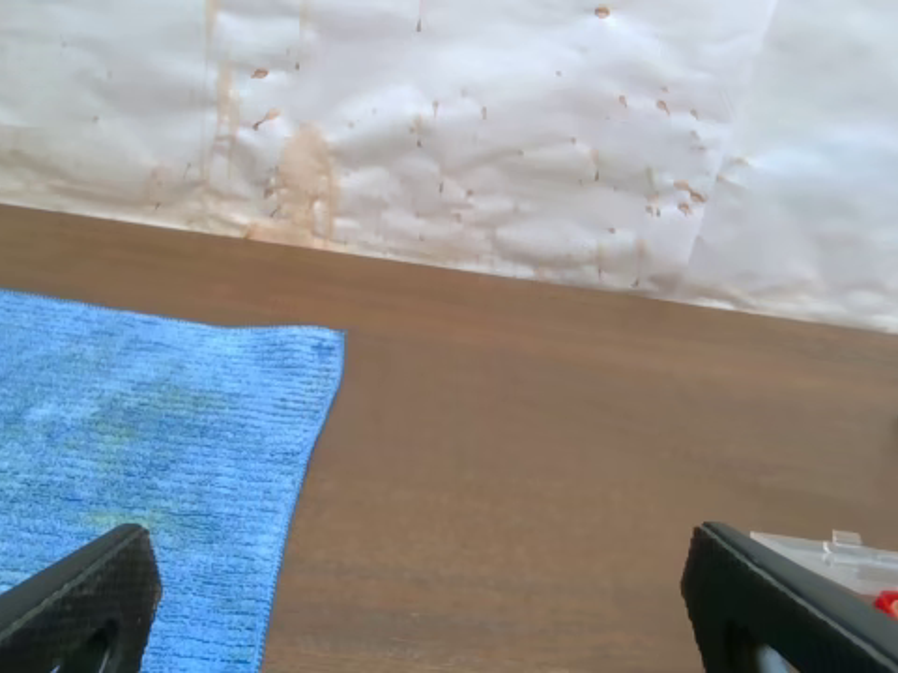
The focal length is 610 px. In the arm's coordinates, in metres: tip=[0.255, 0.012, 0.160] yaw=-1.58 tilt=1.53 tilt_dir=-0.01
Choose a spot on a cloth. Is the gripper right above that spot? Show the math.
Cloth: at (47, 466)
Spot straight below the gripper: below the image
Error right in the image ≈ -0.175 m
Error up in the image ≈ 0.160 m
Image right, in the arm's axes = (cos(yaw), sin(yaw)) = (cos(-1.58), sin(-1.58)) = (-0.009, -1.000)
Image up, in the arm's axes = (-sin(yaw), cos(yaw)) = (1.000, -0.009)
Move = error right · image right + error up · image up = -0.175 · (-0.009, -1.000) + 0.160 · (1.000, -0.009) = (0.162, 0.174) m
Goal = tip + move = (0.255, 0.012) + (0.162, 0.174) = (0.417, 0.186) m
Distance to move = √(0.162² + 0.174²) = 0.238 m
Lined up (within 0.02 m)? 0.238 ≥ 0.02, so no
